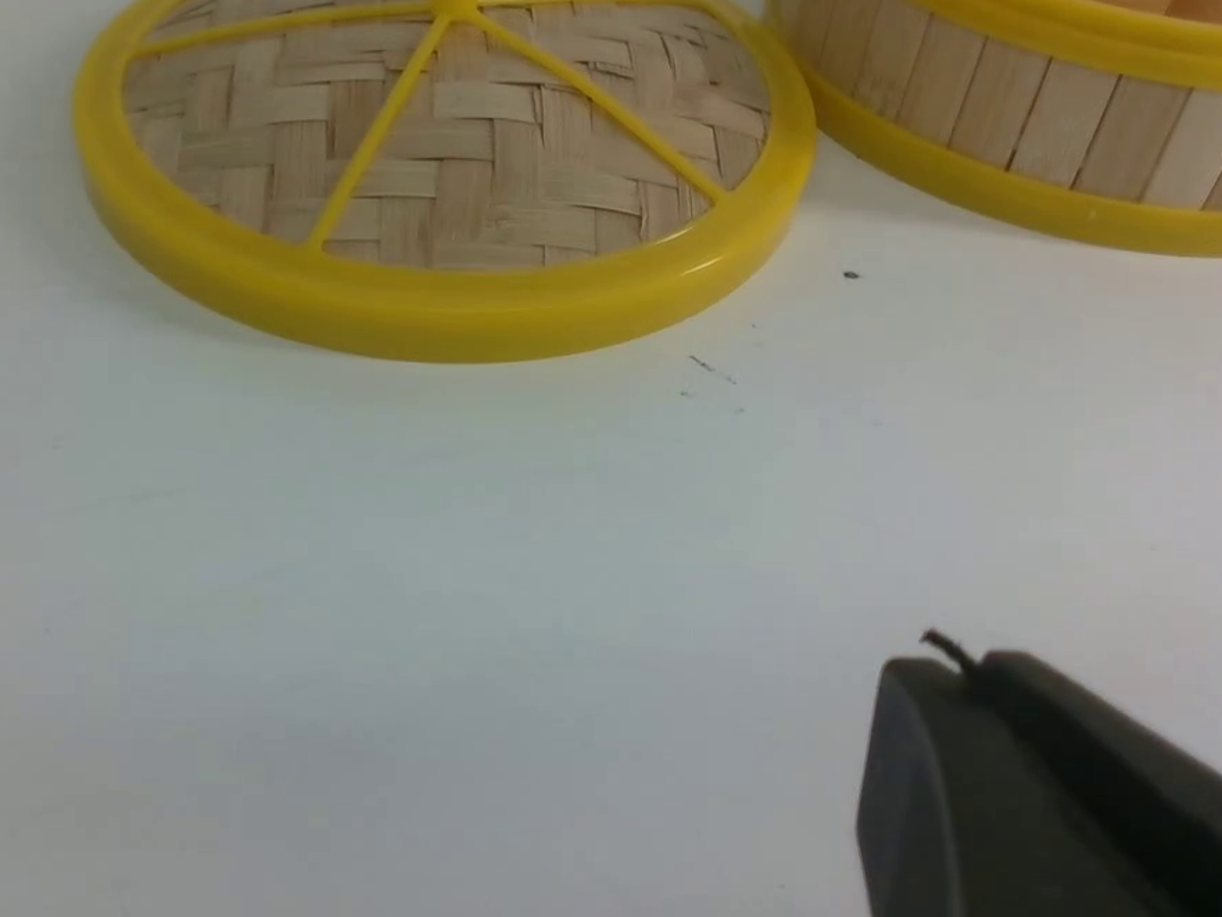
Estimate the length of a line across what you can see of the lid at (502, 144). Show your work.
Real span ≈ 21.2 cm
Edge pixels: (81, 144), (812, 144)
Span in pixels = 812 - 81 = 731 px
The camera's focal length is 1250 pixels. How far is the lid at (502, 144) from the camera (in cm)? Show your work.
Distance from the camera = focal length * real span / span in pixels = 1250 * 21.2 / 731 = 36.3 cm
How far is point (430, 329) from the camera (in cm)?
31.2
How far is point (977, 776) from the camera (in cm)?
9.4
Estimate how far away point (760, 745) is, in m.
0.24
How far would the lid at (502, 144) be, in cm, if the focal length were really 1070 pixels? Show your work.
Distance from the camera = focal length * real span / span in pixels = 1070 * 21.2 / 731 = 31.0 cm
